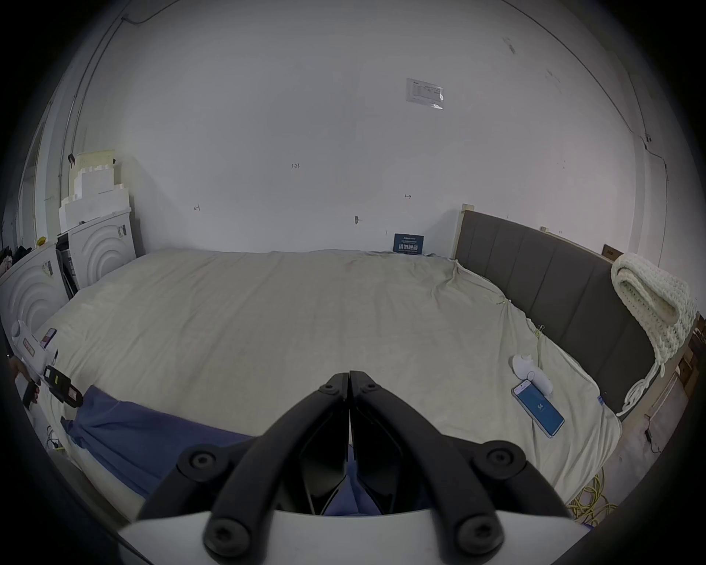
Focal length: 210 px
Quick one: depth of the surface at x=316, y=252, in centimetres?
Approx. 107.8 cm
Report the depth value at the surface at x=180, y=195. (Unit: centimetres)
Approx. 94.7 cm
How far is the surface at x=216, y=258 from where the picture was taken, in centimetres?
Approx. 94.1 cm
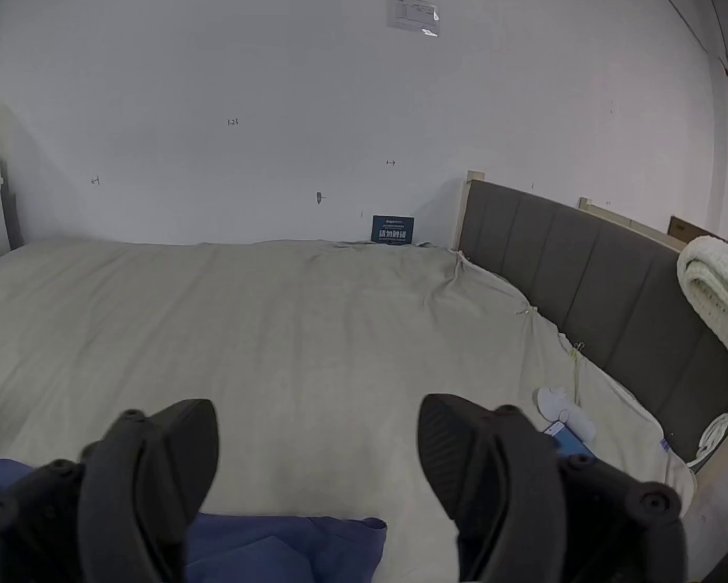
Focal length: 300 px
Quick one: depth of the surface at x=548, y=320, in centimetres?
Approx. 64.5 cm
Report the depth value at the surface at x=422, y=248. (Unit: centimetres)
Approx. 113.7 cm
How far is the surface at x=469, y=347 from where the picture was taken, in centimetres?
Approx. 59.3 cm
